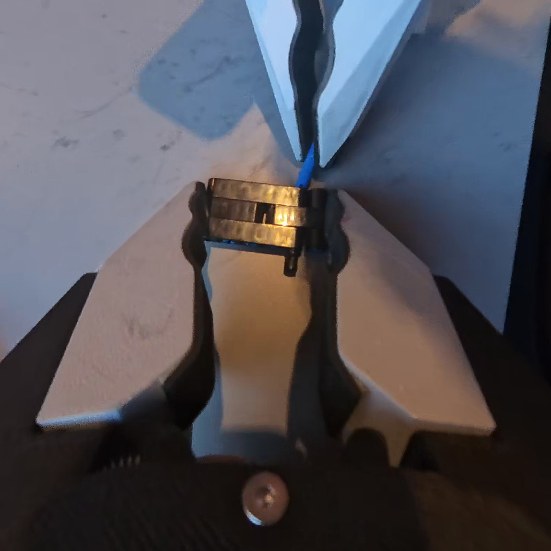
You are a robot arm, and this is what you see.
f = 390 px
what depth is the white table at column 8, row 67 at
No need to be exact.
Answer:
I'd estimate 154 mm.
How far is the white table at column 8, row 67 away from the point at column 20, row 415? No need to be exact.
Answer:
161 mm
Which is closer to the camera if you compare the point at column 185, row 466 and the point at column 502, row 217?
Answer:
Going with the point at column 185, row 466.
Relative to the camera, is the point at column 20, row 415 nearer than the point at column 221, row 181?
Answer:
Yes
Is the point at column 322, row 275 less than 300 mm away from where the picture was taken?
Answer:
Yes
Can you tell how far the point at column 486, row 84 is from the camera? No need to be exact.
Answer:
Maybe 160 mm.
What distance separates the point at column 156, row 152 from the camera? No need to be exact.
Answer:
Looks like 152 mm.
